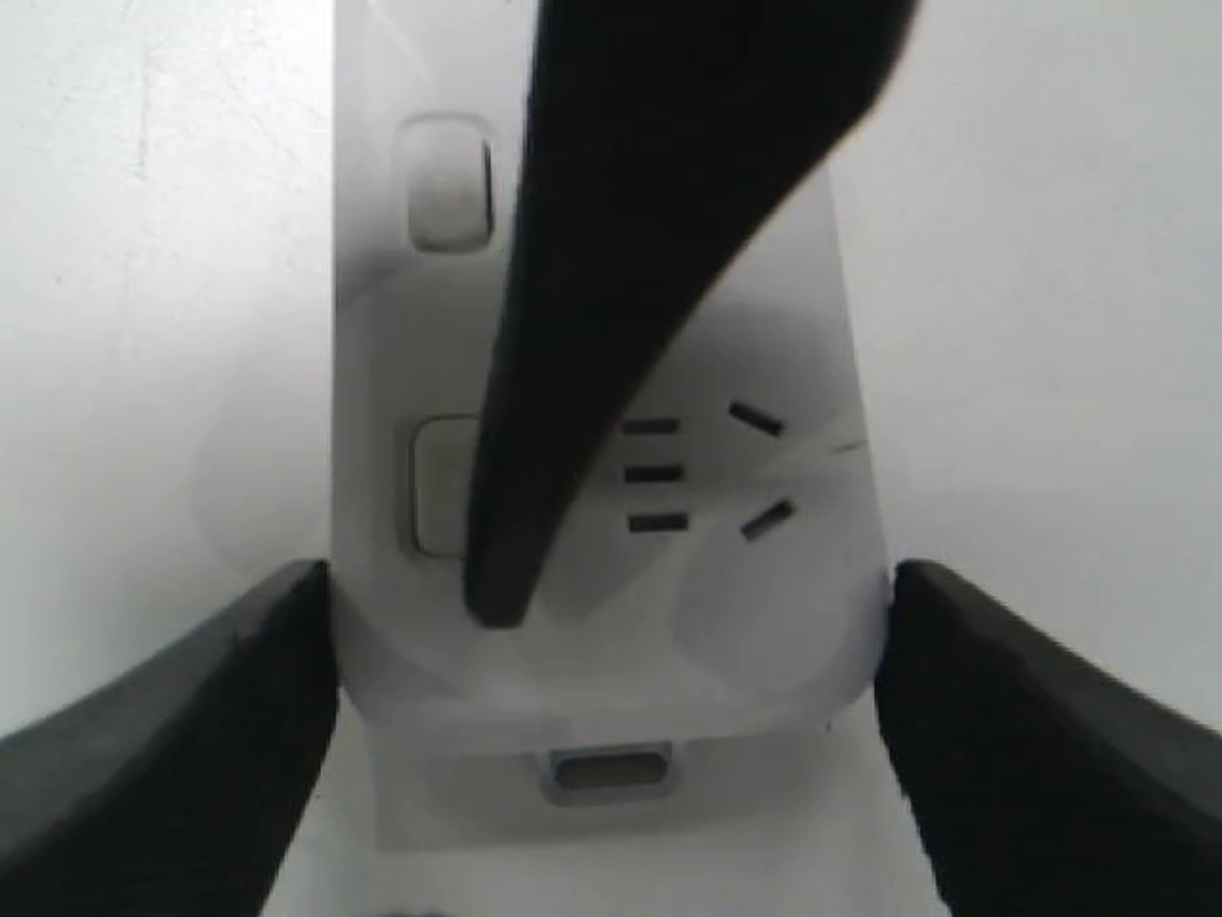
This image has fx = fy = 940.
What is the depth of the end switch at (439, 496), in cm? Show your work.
Real span ≈ 1.8 cm
Edge pixels: (435, 557), (445, 418)
Span in the image = √((445 - 435)² + (557 - 418)²) = 139 px
Distance = focal length × real span / span in the image = 940 × 1.8 / 139 = 12.2 cm
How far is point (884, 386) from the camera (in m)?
0.16
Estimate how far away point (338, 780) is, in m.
0.14
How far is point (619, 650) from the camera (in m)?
0.11
